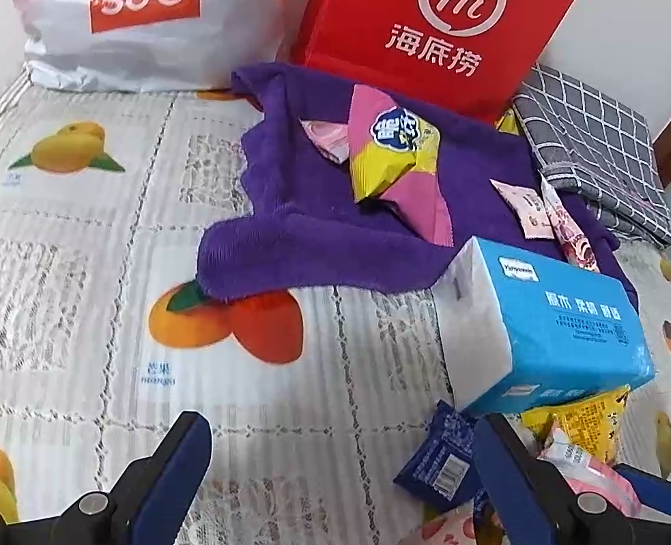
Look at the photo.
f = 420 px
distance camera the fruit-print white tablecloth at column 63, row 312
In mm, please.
183
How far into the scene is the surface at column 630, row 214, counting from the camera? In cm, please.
43.0
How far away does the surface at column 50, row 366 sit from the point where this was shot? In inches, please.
6.5
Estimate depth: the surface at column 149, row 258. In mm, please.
222
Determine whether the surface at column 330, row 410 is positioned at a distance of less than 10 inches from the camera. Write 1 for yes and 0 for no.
1
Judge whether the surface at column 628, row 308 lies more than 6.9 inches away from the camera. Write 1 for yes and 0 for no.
1
